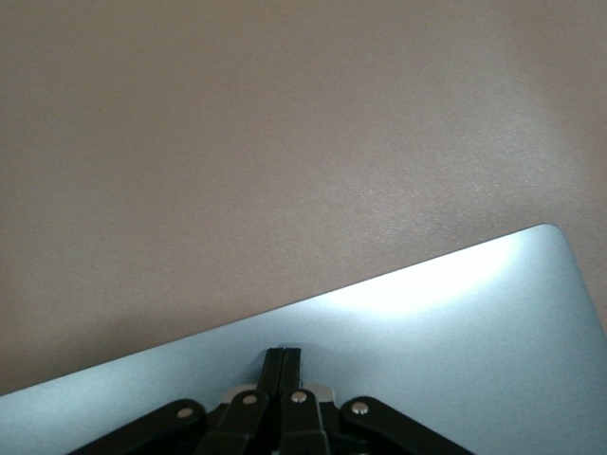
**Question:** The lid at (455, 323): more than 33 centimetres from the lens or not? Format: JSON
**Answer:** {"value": false}

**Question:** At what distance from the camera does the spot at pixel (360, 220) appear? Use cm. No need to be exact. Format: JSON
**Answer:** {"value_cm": 18}

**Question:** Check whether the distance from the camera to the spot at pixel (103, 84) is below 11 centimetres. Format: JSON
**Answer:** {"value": false}

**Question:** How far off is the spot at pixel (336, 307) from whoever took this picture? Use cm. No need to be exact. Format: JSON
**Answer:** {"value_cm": 17}

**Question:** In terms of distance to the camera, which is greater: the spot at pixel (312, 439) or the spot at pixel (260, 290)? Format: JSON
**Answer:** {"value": "spot at pixel (260, 290)"}

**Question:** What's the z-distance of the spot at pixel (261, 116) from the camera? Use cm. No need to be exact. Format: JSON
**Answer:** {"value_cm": 19}

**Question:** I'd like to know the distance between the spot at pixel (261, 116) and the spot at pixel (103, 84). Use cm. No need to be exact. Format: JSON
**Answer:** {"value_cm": 8}

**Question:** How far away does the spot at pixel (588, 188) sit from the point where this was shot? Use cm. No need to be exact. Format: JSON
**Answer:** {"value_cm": 19}

